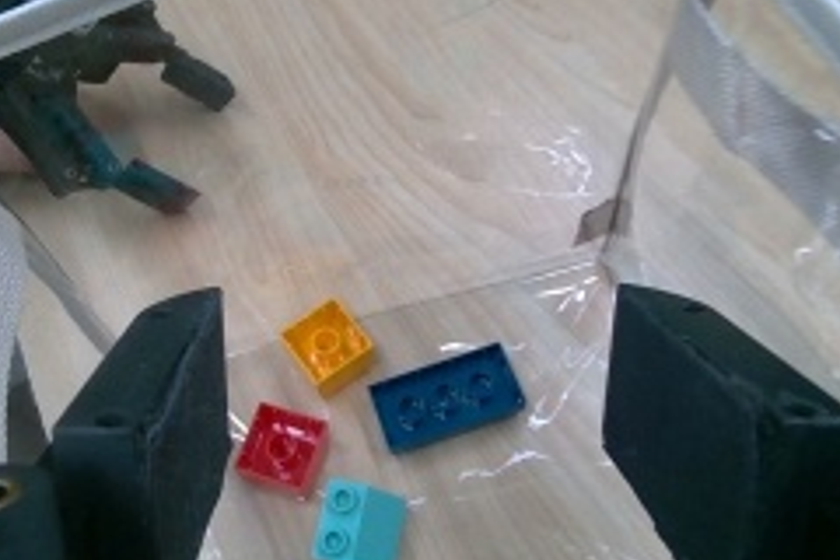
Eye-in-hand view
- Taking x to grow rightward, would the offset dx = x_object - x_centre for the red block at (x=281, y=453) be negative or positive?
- negative
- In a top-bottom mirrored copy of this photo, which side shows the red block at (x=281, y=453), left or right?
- left
